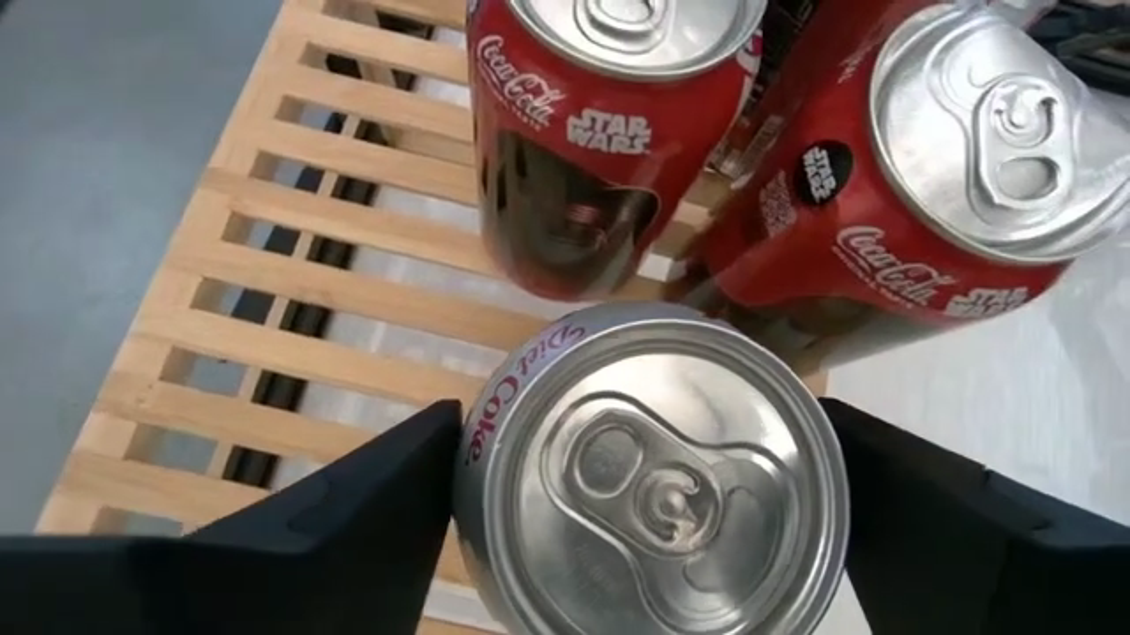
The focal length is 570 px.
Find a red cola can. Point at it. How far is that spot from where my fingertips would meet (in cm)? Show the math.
Where the fingertips would meet: at (623, 424), depth ≈ 11.0 cm
Red cola can: at (936, 186), depth ≈ 10.2 cm
Ahead = object depth − fingertip depth = 10.2 − 11.0 = -0.8 cm
Right of the fingertips ≈ 5.6 cm
Down from the fingertips ≈ -4.4 cm
Straight-line distance = √(ahead² + right² + down²) = √((-0.8)² + 5.6² + (-4.4)²) = 7.2 cm
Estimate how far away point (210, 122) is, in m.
1.238
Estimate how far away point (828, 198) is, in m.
0.113
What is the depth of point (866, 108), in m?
0.106
